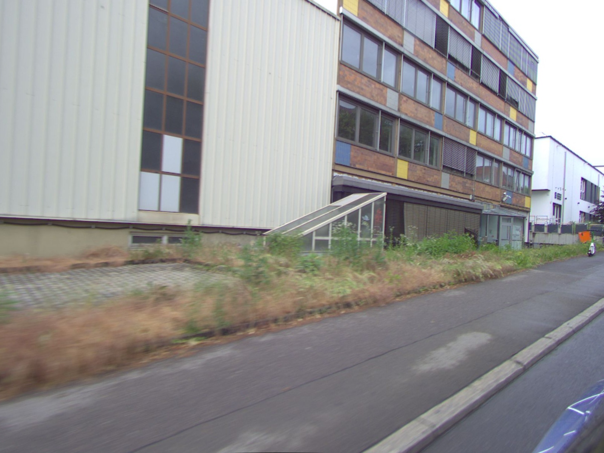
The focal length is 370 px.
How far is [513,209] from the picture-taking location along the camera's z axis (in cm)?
2945

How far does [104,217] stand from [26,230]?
5.92 feet

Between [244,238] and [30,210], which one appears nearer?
[30,210]

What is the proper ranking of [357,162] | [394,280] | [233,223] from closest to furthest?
[394,280], [233,223], [357,162]

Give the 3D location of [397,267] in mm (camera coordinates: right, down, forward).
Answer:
(1912, 799, 7711)

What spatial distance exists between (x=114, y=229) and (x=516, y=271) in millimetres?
11367

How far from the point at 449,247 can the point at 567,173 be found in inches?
1480

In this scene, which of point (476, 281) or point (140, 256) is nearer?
point (476, 281)

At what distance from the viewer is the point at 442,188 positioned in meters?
23.3

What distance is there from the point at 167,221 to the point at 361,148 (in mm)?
10062

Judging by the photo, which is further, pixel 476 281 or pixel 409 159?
pixel 409 159

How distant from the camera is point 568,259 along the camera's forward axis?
14.7 meters

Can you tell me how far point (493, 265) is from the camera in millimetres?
9881

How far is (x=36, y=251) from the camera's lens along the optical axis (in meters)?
9.01

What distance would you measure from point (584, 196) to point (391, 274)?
5337cm

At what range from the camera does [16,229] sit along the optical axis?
344 inches

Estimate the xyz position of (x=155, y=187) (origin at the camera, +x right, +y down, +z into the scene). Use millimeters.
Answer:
(-4440, -1127, 11057)

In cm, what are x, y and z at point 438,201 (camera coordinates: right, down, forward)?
(768, -136, 2179)

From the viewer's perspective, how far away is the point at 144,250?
10.3 m

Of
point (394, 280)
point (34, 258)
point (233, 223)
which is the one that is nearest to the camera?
point (394, 280)

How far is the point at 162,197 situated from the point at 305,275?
6900 millimetres

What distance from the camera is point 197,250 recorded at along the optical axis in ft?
35.7

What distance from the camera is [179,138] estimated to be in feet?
37.8
